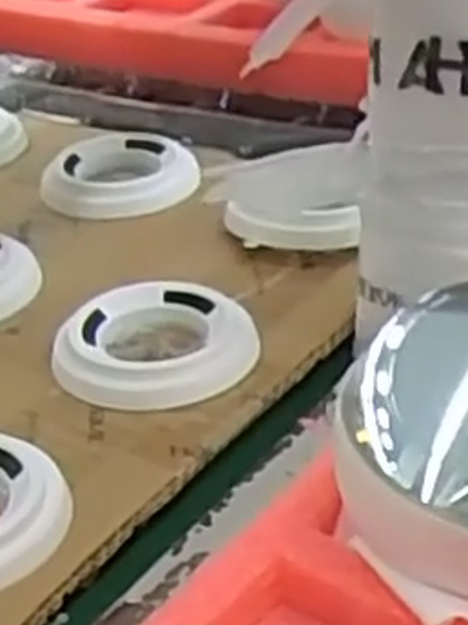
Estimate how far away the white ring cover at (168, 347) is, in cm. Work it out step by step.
Edges: (51, 347), (260, 347)
Actual size ≈ 7.4 cm
Apparent size = 260 − 51 = 209 px
Focal length ≈ 1170 px
Distance from the camera = focal length × actual size / apparent size = 1170 × 7.4 / 209 = 41.4 cm
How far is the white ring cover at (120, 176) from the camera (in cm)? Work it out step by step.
Edges: (41, 176), (201, 176)
Actual size ≈ 7.4 cm
Apparent size = 201 − 41 = 160 px
Distance from the camera = focal length × actual size / apparent size = 1170 × 7.4 / 160 = 54.1 cm
